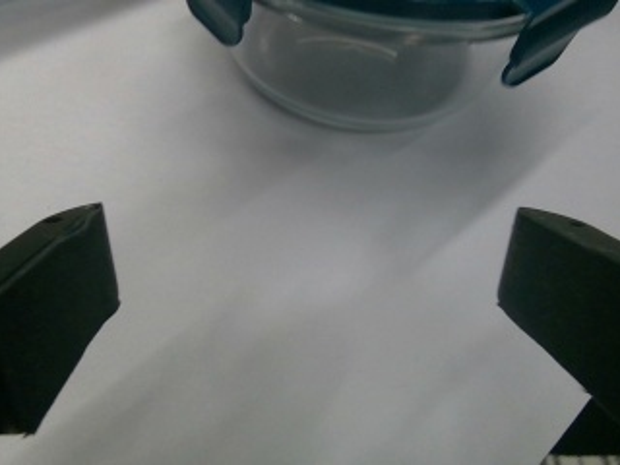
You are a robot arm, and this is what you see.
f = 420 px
Tell me by how much the spot at pixel (545, 142) is farther from the camera than the spot at pixel (301, 196). Give it in centimeters.
Answer: 2.8
the depth at the spot at pixel (287, 283)? Give it in centimeters.
Answer: 13.7
Does the spot at pixel (533, 258) appear closer to the camera than the spot at pixel (92, 402) in this picture?
Answer: Yes
Compute the depth of the spot at pixel (427, 417) in camera coordinates. Give it in centimeters.
Answer: 12.1
Can you tell how far the spot at pixel (365, 440) is from the camera? Give it in centimeters.
Answer: 11.6
How far do you reckon the spot at pixel (287, 283) is from the spot at pixel (545, 142)? Give it in centimeters.
Answer: 12.8
How far does the spot at pixel (533, 258) sit from the spot at pixel (427, 417)? Give it in centimeters.
Answer: 5.9
